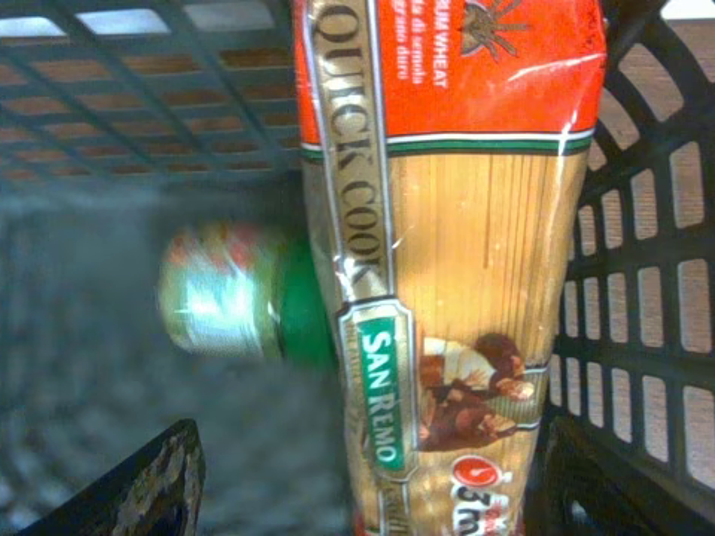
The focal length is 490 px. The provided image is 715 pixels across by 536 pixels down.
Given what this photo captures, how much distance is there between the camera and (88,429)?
11.74 inches

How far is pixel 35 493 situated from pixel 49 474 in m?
0.01

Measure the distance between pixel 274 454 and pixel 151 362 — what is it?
3.66 inches

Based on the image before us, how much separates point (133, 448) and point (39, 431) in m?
0.06

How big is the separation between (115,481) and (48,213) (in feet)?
0.96

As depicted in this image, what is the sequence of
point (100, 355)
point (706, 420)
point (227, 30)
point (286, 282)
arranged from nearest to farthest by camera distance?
point (706, 420) < point (227, 30) < point (286, 282) < point (100, 355)

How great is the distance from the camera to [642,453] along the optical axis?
0.521 ft

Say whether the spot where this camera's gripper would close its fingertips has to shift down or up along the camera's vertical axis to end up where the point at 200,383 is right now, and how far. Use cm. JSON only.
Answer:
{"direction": "down", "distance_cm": 3.4}

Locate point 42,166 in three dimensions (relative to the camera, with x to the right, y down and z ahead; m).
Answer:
(-0.171, -0.055, 0.268)

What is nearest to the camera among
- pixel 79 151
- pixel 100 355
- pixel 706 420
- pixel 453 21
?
pixel 453 21

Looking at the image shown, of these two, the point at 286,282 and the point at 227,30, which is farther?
the point at 286,282

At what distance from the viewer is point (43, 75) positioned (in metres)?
0.18

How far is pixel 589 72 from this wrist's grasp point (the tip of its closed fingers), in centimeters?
9.6

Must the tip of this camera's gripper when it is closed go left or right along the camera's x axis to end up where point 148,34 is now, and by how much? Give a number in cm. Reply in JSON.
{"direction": "left", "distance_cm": 7.2}

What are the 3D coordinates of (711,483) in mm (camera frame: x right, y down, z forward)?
(96, 59, 126)

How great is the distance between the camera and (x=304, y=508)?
0.28 m

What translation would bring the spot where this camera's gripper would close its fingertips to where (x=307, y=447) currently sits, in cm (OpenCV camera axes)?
(-3.2, 6.8, 18.4)

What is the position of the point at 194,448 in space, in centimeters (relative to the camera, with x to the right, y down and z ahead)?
(-3.1, 3.5, 9.4)

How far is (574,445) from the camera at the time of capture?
8.2 centimetres

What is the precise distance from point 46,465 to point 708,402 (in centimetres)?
34.3

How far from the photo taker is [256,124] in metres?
0.22

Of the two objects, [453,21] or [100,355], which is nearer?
[453,21]

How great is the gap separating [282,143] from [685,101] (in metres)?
0.17

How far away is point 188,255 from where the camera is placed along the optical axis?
9.50 inches

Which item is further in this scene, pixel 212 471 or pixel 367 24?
pixel 212 471

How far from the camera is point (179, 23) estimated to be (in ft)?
0.50

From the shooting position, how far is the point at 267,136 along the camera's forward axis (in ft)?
0.76
